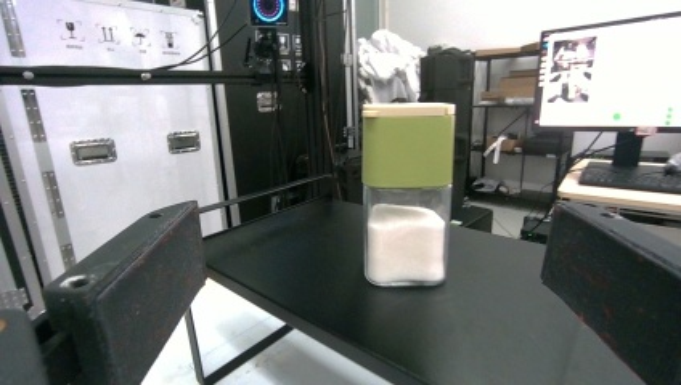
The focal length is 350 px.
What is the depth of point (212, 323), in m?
0.45
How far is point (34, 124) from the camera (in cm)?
134.1
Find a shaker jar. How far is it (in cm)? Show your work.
Position in the image: (407, 204)
Endpoints: (407, 103), (407, 286)
Size in pixels = 286 - 103 = 183 px
Physical size ≈ 12.5 cm
Depth = focal length × physical size / size in pixels = 350 × 12.5 / 183 = 23.9 cm
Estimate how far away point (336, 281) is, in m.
0.26
